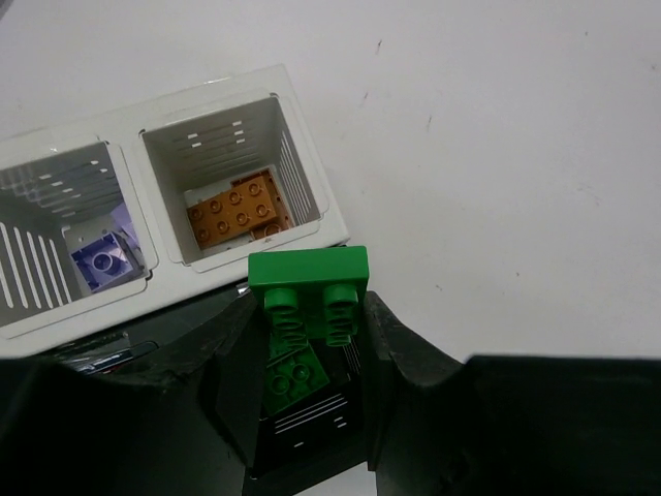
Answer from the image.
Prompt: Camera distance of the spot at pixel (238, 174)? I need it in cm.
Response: 31.7 cm

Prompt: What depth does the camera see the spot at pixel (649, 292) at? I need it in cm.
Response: 38.6 cm

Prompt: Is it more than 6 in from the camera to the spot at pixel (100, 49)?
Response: yes

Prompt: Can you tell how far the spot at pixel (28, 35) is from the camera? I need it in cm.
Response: 33.6 cm

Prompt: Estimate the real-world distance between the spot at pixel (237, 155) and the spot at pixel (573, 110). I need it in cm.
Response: 34.1 cm

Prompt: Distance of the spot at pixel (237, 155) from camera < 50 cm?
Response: yes

